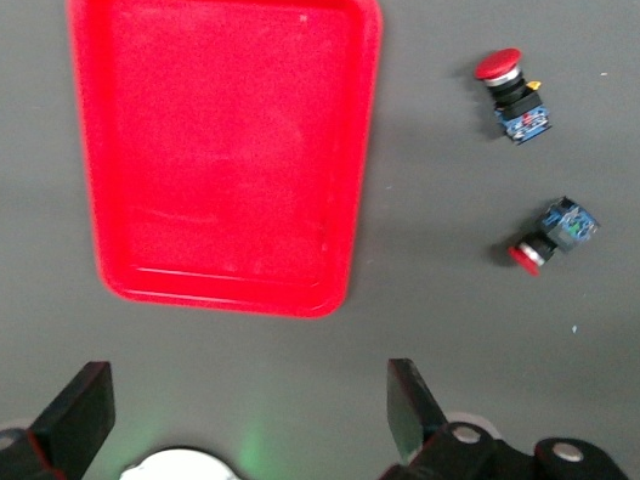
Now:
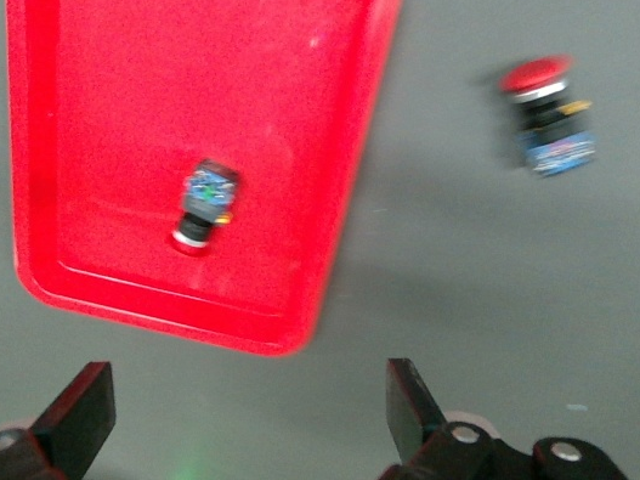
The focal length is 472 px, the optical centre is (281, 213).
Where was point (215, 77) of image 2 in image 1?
[242, 99]
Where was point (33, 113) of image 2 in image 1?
[102, 148]
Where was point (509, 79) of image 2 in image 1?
[479, 70]
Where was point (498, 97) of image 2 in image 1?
[473, 84]
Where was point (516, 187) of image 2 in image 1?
[497, 154]
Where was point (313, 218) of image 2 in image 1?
[335, 200]
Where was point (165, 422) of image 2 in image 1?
[233, 386]
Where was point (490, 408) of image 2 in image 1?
[502, 339]
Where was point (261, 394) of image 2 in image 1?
[310, 352]
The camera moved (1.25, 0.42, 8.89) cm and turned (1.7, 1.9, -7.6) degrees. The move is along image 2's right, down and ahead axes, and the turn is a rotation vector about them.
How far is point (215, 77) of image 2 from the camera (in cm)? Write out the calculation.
Same point in image 1: (242, 99)
Lens distortion: small
Corrected for the turn = (242, 99) rotated by (-1.7, -1.9, 7.6) degrees = (241, 108)
Shift in y = 108 - 77 = 31 px
Pixels from centre = 108 - 213 = -105 px
Depth = (focal length * move down - pixels from centre * move ahead) / shift = (472 * 0.42 - (-105) * 8.89) / 31 = (198.24 - (-933.45)) / 31 = 1131.69 / 31 = 36.5 cm
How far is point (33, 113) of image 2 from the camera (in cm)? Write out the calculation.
Same point in image 1: (102, 148)
Lens distortion: small
Corrected for the turn = (102, 148) rotated by (-1.7, -1.9, 7.6) degrees = (94, 137)
Shift in x = 94 - 33 = 61 px
Pixels from centre = 94 - 281 = -187 px
Depth = (focal length * move right - pixels from centre * move ahead) / shift = (472 * 1.25 - (-187) * 8.89) / 61 = (590 - (-1662.43)) / 61 = 2252.43 / 61 = 36.9 cm
